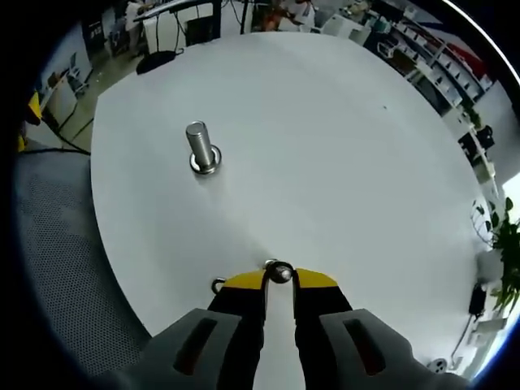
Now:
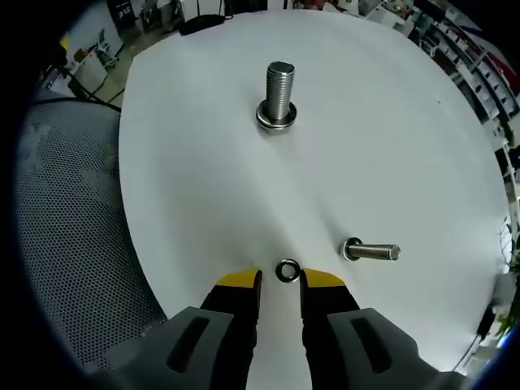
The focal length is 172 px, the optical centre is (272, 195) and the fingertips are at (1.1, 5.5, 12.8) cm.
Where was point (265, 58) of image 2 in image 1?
[206, 98]
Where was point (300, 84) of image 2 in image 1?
[237, 118]
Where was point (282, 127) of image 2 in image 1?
[211, 170]
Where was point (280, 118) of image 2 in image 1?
[208, 163]
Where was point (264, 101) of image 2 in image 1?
[192, 152]
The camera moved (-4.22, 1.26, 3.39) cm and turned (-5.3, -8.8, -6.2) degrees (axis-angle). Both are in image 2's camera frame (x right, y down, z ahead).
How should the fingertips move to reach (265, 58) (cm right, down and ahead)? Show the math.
Same point in image 1: (206, 98)
Lens distortion: too large to triangulate
Estimated depth ≈ 19.0 cm
Right of the camera ≈ -1.1 cm
Down from the camera ≈ -19.6 cm
Offset = (right, down, depth) - fingertips = (-1.1, -19.6, 19.0) - (1.1, 5.5, 12.8) = (-2.2, -25.1, 6.2) cm
Would closing now pinch that exact spot? no
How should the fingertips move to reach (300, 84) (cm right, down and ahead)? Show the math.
Same point in image 1: (237, 118)
Lens distortion: too large to triangulate
Estimated depth ≈ 17.6 cm
Right of the camera ≈ 3.3 cm
Down from the camera ≈ -13.4 cm
Offset = (right, down, depth) - fingertips = (3.3, -13.4, 17.6) - (1.1, 5.5, 12.8) = (2.2, -18.9, 4.8) cm
Would closing now pinch that exact spot? no
